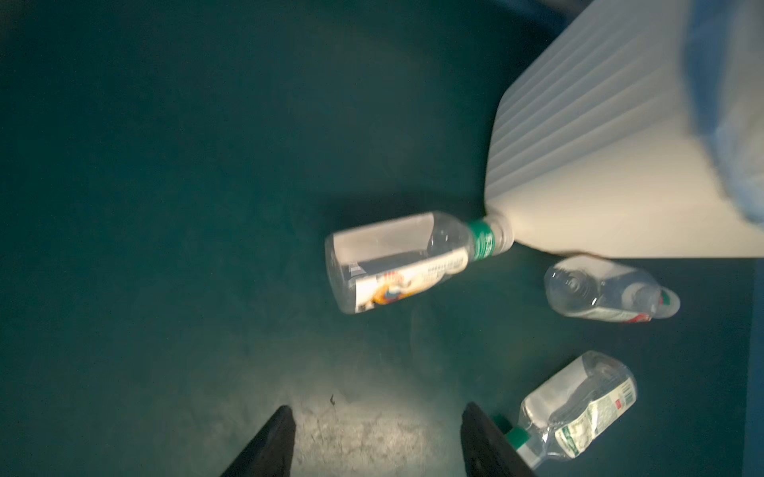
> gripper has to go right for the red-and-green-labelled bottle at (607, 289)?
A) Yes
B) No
A
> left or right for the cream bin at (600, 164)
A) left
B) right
B
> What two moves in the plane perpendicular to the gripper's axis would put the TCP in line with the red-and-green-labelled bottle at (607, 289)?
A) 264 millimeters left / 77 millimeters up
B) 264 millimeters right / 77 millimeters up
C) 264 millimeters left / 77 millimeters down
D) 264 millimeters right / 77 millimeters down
D
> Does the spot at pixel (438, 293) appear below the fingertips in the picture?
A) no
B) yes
A
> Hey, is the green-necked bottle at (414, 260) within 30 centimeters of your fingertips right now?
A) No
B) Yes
B
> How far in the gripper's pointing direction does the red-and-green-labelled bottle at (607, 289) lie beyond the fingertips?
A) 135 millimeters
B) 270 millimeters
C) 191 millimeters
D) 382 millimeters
C
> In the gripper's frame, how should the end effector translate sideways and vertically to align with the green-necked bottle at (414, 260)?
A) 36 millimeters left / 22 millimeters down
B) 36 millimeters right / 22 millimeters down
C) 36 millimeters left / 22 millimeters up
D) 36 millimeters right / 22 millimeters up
B
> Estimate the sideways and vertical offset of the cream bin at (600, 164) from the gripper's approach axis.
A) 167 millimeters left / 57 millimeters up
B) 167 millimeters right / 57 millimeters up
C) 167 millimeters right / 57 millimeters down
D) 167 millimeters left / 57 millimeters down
B
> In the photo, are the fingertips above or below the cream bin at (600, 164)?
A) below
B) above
A
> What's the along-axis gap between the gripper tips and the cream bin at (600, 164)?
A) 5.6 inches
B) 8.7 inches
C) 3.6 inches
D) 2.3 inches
A
